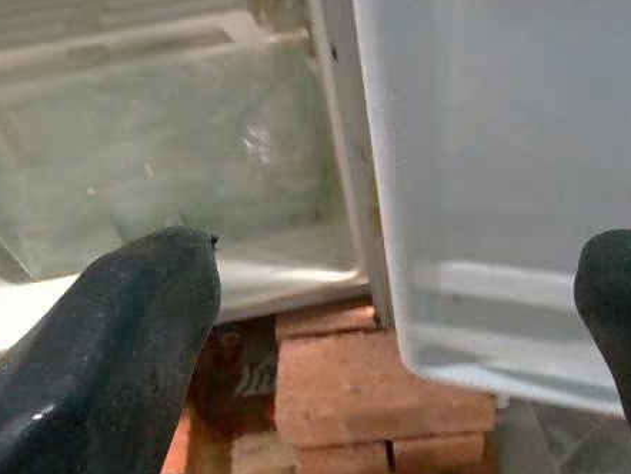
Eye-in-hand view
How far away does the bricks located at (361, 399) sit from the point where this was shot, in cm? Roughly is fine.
57 cm.
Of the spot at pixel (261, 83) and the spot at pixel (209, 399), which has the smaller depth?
The spot at pixel (261, 83).
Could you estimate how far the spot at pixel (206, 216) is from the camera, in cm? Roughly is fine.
65 cm.
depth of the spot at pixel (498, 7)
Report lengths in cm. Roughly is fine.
26 cm.
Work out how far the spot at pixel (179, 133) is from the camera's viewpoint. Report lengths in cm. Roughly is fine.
57 cm.
